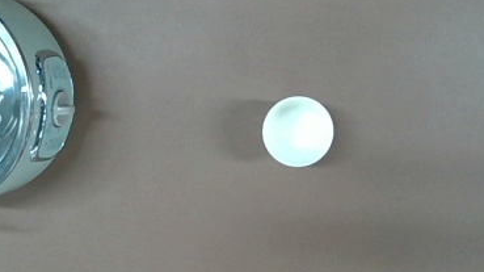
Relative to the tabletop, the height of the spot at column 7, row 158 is 4.8 inches.
